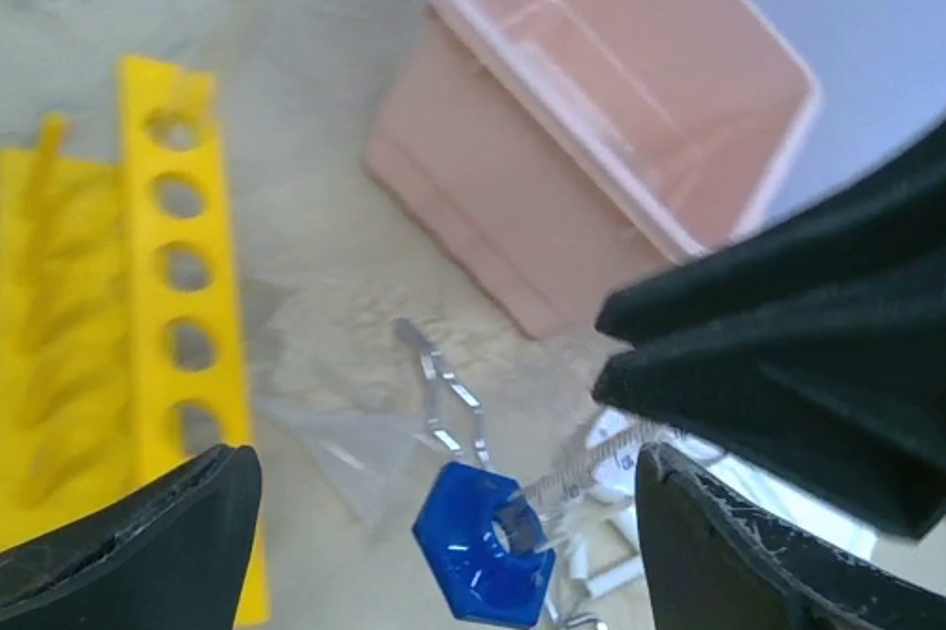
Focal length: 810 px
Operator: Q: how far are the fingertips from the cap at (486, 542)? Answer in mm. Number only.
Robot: 106
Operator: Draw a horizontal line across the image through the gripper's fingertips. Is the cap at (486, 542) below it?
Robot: yes
